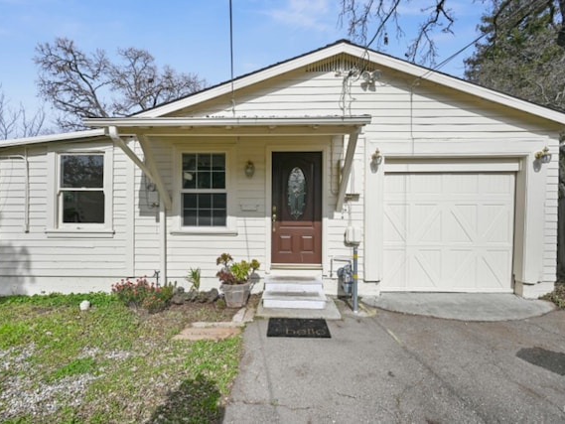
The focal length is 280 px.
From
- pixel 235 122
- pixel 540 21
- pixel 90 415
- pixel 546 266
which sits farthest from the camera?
pixel 540 21

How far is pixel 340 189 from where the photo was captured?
4774 millimetres

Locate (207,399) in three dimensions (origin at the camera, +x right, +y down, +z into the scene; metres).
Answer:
(-0.62, 1.54, 2.30)

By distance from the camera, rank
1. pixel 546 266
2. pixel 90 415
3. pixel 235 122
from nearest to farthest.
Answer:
pixel 90 415, pixel 235 122, pixel 546 266

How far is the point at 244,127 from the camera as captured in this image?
13.3ft

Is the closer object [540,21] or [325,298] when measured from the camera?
[325,298]

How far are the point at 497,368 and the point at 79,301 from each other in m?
5.92

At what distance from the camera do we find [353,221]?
4.93m

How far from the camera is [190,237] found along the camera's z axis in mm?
5005

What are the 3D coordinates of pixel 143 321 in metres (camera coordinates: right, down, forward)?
(-1.96, 1.54, 3.95)

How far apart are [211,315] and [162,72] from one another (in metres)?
17.8

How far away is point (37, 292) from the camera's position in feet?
16.5

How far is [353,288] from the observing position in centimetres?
435

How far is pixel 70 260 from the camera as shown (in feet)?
16.5

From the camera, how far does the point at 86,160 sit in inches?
200

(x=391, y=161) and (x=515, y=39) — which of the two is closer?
(x=391, y=161)

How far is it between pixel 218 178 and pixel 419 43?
4432 millimetres

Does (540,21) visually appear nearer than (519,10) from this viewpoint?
No

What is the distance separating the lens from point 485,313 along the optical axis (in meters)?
4.18

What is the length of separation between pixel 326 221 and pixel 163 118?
9.84ft

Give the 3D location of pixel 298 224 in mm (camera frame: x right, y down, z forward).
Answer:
(283, 229, 5034)

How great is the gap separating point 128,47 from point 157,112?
16.4 metres

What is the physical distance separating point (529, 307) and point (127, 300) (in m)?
6.27
